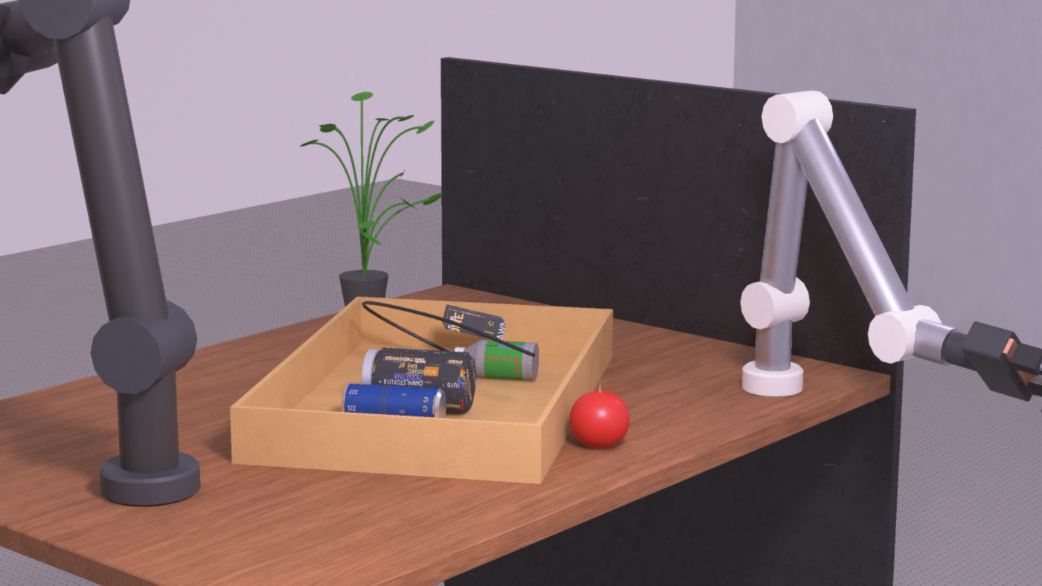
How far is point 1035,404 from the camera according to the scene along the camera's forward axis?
226.28 inches

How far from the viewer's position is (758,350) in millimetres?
2888

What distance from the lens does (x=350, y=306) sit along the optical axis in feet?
10.10

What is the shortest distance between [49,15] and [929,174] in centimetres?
459.6

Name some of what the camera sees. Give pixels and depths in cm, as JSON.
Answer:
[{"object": "jar", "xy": [424, 372], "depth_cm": 275.1}, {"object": "box", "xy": [475, 321], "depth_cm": 295.2}]

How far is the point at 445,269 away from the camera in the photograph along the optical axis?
3543 mm

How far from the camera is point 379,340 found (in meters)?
3.14

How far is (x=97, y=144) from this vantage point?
7.726 feet

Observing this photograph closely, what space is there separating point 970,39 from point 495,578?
10.716 feet

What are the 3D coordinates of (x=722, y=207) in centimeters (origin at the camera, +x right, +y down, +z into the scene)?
(31.1, -13.3, 313.3)

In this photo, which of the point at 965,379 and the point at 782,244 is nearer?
the point at 782,244

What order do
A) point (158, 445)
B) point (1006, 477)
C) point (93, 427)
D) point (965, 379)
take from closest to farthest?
1. point (158, 445)
2. point (93, 427)
3. point (1006, 477)
4. point (965, 379)

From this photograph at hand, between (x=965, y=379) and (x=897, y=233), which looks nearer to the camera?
(x=897, y=233)

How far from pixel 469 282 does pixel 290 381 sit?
2.522 ft

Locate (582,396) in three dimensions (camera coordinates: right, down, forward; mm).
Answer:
(80, 135, 2643)

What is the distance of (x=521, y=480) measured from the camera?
2.52 metres

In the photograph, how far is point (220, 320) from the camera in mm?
6651

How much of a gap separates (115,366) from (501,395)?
0.66 meters
